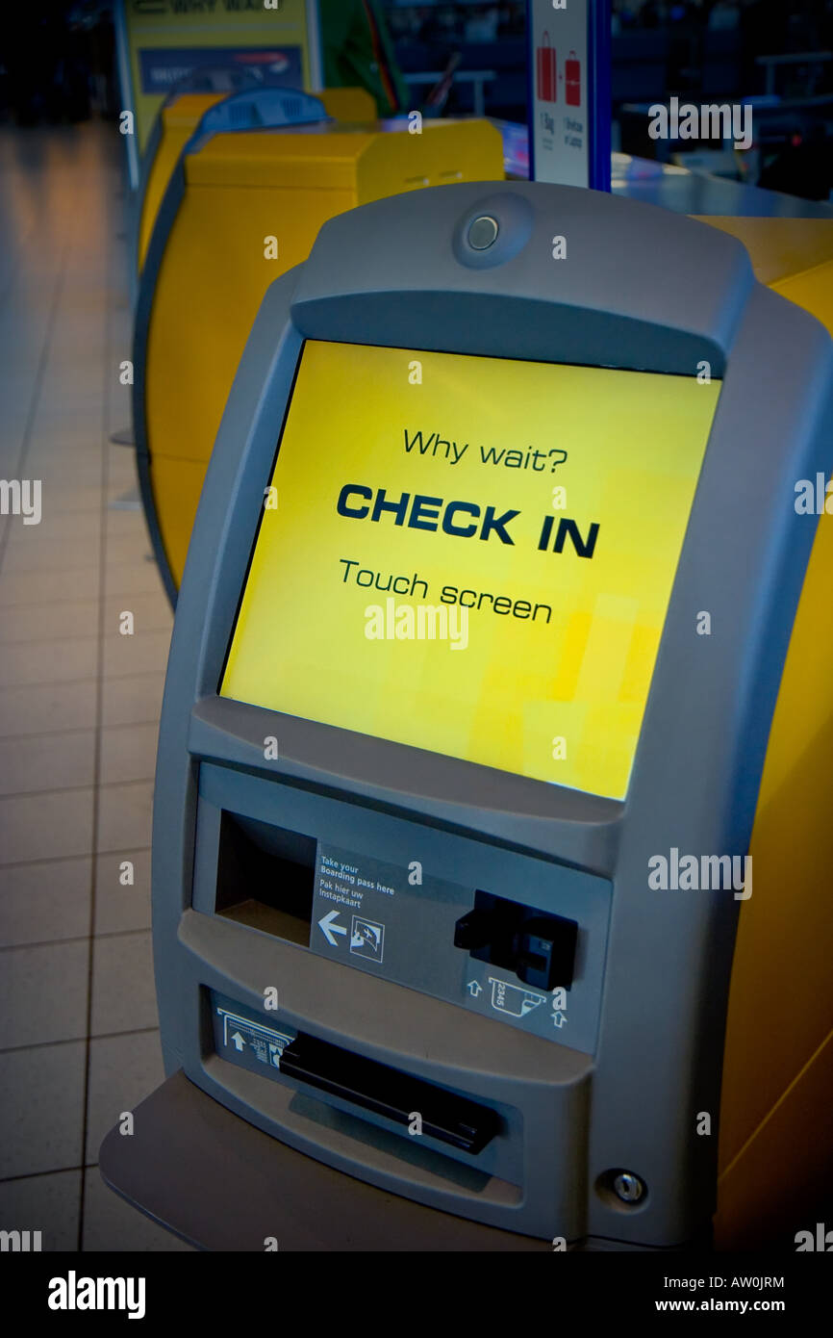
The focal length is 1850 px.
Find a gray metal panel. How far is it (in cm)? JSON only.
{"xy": [530, 278], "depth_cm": 135.8}
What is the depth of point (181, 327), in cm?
289.9
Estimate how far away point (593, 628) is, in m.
1.35
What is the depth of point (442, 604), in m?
1.42
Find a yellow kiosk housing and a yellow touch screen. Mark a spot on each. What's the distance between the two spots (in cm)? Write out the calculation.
Yellow kiosk housing: at (234, 270), depth ≈ 274.2 cm
Yellow touch screen: at (473, 554), depth ≈ 141.0 cm
Difference in the image plane ≈ 59.2 cm
Depth difference = 274.2 − 141.0 = 133.2 cm
Straight-line distance = √(difference in the image plane² + depth difference²) = √(59.2² + 133.2²) = 145.8 cm
